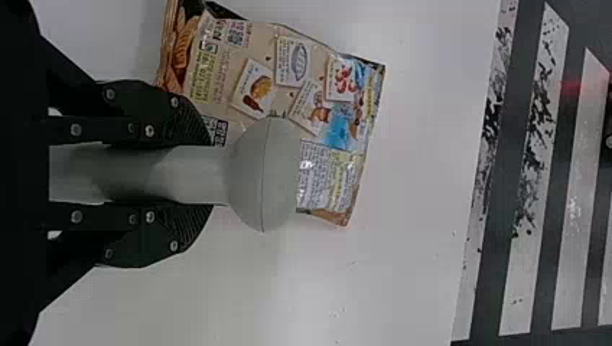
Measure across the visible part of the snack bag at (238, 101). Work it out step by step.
True span ~ 19.2 cm
Endpoints: (157, 74), (367, 144)
Span in the image = sqrt((367 - 157)**2 + (144 - 74)**2) = 221 px
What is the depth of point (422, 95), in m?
0.415
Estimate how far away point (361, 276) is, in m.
0.364
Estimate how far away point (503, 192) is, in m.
1.922
